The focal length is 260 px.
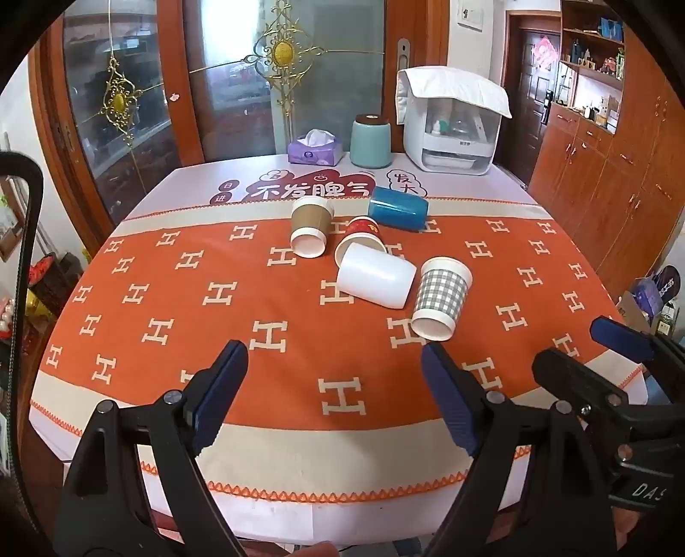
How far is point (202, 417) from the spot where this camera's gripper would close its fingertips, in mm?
78

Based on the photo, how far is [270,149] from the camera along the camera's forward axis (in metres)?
0.80

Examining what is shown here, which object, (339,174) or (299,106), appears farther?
(299,106)

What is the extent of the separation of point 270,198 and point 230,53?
517 millimetres

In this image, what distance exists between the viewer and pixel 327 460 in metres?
0.21

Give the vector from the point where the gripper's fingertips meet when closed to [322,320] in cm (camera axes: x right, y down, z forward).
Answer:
(-1.7, 3.1, 20.5)

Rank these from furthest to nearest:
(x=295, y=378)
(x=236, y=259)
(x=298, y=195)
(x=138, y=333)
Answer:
(x=298, y=195)
(x=236, y=259)
(x=138, y=333)
(x=295, y=378)

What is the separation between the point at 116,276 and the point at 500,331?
26.73 inches

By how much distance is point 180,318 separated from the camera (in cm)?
33.0

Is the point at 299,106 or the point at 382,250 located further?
the point at 299,106

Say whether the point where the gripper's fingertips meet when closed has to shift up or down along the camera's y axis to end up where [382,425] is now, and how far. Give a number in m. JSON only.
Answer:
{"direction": "down", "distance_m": 0.129}

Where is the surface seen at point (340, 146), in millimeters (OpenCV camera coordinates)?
(13, -354, 703)

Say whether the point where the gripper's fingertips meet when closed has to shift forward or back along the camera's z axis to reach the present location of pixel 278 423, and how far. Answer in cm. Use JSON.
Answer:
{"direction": "forward", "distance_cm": 10.9}

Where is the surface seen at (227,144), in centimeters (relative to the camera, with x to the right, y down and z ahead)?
(-36.5, -42.1, 76.5)

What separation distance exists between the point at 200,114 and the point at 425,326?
2.894 ft

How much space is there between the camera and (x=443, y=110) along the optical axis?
55.9 cm

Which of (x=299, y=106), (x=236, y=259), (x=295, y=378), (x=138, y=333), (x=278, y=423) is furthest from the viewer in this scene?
(x=299, y=106)

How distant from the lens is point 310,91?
679mm

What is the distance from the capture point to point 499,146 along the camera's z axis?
109.41 inches

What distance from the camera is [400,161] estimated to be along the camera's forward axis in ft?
2.36

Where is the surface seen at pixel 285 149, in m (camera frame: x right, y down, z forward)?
(-0.171, -0.403, 0.814)

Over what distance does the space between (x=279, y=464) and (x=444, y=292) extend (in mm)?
263

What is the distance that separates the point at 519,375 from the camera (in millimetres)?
262

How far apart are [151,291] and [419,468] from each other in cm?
46.1

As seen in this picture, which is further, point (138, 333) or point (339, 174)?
point (339, 174)

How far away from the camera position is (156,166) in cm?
149.7

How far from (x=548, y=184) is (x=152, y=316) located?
2648 mm
